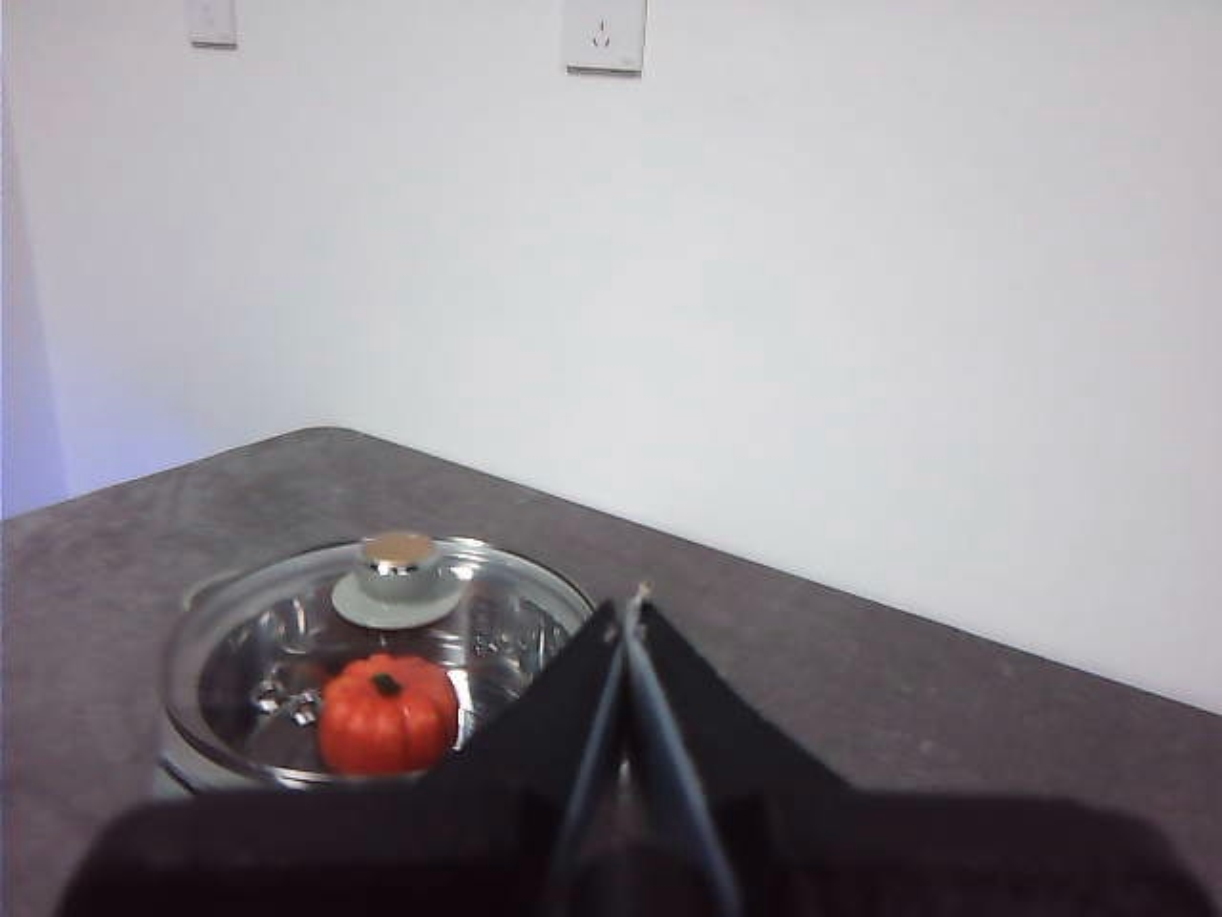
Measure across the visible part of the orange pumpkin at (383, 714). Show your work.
Real size ≈ 7.6 cm
Edge pixels: (319, 714), (457, 714)
Apparent size = 457 - 319 = 138 px
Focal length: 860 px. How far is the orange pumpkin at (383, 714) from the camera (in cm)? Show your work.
Distance from the camera = focal length × real size / apparent size = 860 × 7.6 / 138 = 47.4 cm
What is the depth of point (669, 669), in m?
0.104
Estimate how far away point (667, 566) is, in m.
0.876
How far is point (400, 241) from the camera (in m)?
1.015
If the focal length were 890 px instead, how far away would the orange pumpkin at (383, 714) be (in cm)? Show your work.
Distance from the camera = focal length × real size / apparent size = 890 × 7.6 / 138 = 49.0 cm
